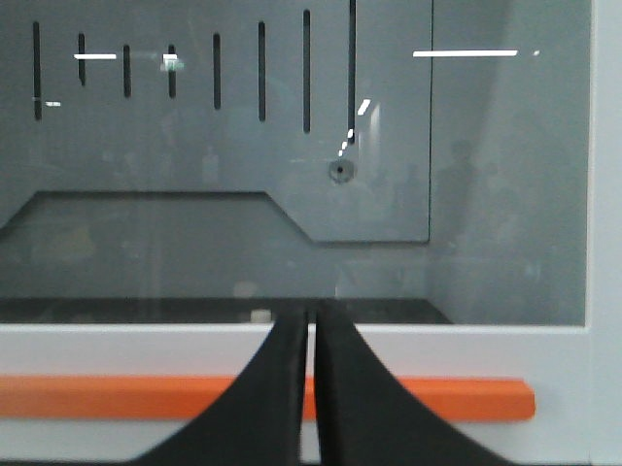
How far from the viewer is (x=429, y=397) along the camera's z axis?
0.350 meters

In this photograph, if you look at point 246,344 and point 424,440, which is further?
point 246,344

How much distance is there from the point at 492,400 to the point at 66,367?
0.319 meters

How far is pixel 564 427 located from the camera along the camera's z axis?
37.1 cm

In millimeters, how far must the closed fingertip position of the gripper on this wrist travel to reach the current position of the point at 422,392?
262

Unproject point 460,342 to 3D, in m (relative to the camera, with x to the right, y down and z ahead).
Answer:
(0.113, 0.096, 0.371)

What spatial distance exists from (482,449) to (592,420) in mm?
384

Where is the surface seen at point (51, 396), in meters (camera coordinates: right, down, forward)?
(-0.192, 0.132, 0.356)

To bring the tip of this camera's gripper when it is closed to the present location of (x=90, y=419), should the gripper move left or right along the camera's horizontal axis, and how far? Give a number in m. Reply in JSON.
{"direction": "left", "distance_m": 0.169}

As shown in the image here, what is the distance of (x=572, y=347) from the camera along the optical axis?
36.8cm

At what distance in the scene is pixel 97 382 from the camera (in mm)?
361

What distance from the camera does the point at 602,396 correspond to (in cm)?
36.8

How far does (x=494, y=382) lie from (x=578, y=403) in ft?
0.229

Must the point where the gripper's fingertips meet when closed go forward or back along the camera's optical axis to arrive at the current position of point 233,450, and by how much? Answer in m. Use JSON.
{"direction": "back", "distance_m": 0.061}

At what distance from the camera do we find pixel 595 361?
36.6cm

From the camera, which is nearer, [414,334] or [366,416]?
[366,416]

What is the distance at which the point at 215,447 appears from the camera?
0.061 meters

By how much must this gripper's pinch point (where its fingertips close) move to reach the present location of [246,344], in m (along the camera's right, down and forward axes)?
(-0.051, 0.069, 0.253)

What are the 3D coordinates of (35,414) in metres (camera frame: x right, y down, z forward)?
(-0.209, 0.149, 0.364)

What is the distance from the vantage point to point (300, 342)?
0.313ft

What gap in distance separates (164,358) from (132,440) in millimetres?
67

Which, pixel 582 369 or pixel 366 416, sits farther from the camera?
pixel 582 369

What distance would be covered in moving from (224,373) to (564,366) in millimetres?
260

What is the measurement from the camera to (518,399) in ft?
1.146

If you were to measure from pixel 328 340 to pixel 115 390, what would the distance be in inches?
12.35
